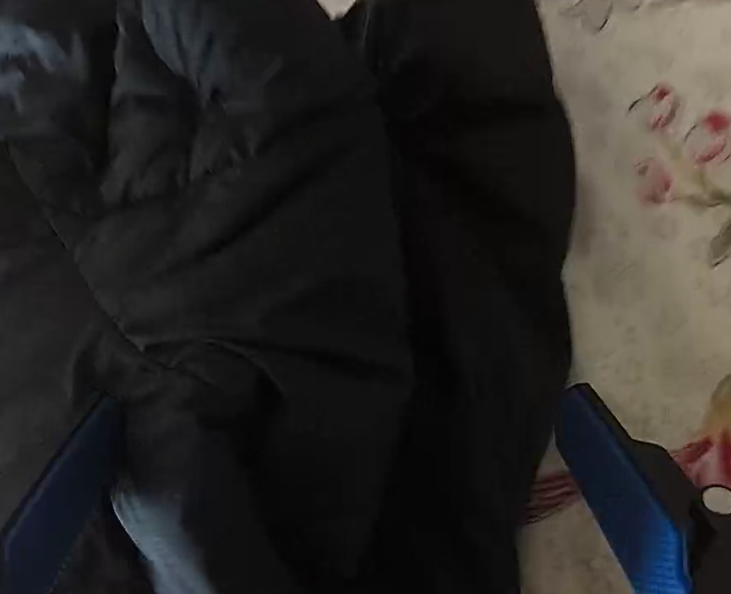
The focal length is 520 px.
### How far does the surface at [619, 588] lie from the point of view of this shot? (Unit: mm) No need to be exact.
Approximately 115 mm.

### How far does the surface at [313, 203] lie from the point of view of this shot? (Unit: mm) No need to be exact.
Approximately 99 mm.

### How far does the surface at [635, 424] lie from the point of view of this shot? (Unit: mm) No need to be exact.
Approximately 128 mm.

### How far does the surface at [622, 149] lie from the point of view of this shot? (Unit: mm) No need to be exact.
Approximately 149 mm.

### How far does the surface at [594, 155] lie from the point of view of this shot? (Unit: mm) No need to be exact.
Approximately 155 mm.

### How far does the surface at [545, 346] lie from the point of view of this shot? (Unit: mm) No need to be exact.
Approximately 126 mm.

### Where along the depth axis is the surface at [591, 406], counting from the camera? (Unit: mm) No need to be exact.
Approximately 100 mm.

